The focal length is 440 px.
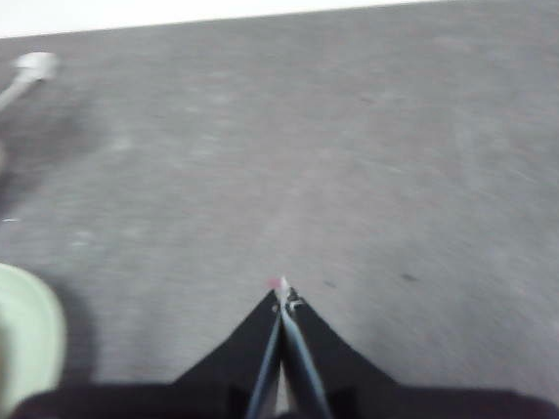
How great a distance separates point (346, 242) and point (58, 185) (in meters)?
0.271

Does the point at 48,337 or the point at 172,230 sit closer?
the point at 48,337

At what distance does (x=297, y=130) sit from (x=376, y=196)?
0.416 ft

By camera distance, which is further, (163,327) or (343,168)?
(343,168)

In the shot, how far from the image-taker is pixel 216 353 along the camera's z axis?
0.090m

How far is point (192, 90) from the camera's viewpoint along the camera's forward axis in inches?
21.05

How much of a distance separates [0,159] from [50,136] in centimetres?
8.7

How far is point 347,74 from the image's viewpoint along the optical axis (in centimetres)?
53.0

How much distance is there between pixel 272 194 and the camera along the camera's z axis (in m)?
0.375

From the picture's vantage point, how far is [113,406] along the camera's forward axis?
0.054 m

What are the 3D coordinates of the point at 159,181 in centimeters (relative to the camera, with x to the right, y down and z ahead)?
(-10.9, -2.6, 40.3)

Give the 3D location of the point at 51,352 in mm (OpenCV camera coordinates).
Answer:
(-134, 84, 261)

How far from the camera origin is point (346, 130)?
0.438 metres

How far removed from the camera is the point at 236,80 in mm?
545

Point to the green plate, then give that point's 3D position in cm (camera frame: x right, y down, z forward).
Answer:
(21, 319), at (-16.6, 7.2, 28.7)

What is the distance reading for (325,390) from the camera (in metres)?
0.076

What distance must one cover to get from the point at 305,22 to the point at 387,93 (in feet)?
0.831

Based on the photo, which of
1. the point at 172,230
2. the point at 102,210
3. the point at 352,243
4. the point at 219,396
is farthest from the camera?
the point at 102,210
